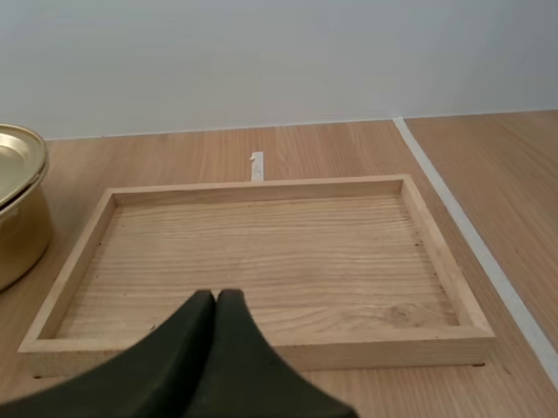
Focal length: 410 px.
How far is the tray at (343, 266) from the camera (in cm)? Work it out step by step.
Actual size: about 26.1 cm
Opposite edges: (53, 283), (458, 268)
Size in the image = sqrt((458 - 53)^2 + (283 - 268)^2) = 405 px
Depth = focal length * actual size / size in the image = 410 * 26.1 / 405 = 26.4 cm
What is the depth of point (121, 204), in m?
0.354
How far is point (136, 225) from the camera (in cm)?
33.5
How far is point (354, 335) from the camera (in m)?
0.223
